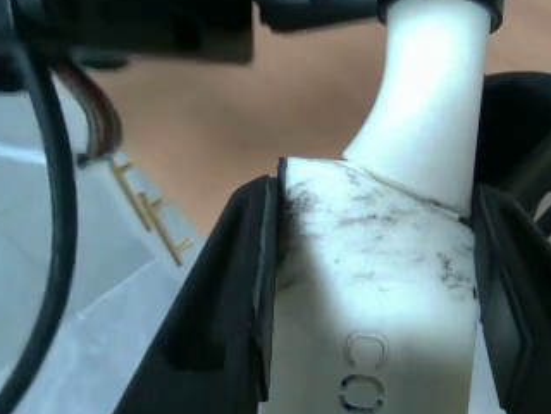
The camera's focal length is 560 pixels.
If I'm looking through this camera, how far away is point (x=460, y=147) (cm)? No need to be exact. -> Around 13 cm.
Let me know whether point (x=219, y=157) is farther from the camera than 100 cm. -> Nope.
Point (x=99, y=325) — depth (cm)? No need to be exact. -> The depth is 147 cm.
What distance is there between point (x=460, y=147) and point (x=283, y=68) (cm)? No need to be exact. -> approx 61 cm
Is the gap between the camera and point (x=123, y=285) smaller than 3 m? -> Yep.
